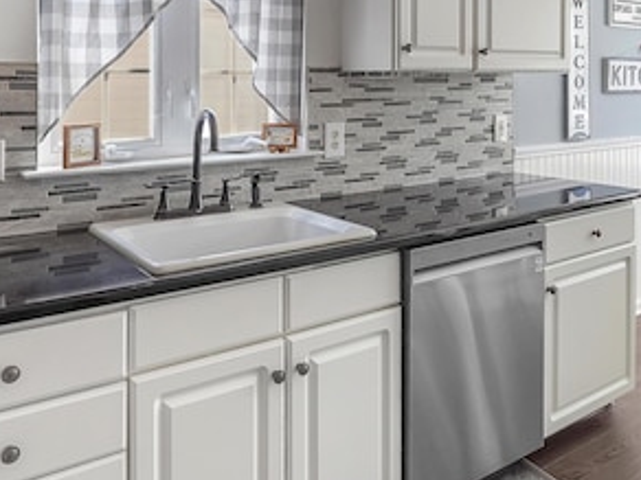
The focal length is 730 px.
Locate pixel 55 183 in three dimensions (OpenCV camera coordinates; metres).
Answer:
(-0.73, -0.16, 2.07)

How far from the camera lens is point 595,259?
2.62 metres

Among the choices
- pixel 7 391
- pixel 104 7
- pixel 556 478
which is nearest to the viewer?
pixel 7 391

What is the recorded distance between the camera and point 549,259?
245 centimetres

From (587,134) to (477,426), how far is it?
2.11 m

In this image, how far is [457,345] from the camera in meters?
2.18

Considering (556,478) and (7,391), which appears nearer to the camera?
(7,391)

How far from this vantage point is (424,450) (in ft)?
7.07

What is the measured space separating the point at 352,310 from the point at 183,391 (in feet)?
1.65

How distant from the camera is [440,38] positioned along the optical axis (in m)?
2.49

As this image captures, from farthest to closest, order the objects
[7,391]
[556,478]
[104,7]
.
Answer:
[556,478]
[104,7]
[7,391]

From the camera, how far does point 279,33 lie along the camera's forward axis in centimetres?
248

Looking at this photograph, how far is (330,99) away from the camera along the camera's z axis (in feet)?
8.59

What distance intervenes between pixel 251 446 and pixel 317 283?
0.42 m

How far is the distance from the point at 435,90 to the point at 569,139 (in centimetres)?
117

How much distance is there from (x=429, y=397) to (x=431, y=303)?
0.28 m

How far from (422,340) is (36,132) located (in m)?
1.22

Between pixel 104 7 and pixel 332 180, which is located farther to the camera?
pixel 332 180

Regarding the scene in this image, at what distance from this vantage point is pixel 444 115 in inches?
116

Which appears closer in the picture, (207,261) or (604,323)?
(207,261)

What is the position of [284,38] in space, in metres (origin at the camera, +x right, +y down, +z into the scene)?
(-0.12, -0.70, 2.49)

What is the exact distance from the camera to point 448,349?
7.11 ft

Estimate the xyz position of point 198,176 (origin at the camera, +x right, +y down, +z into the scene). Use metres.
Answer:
(-0.36, -0.19, 2.19)
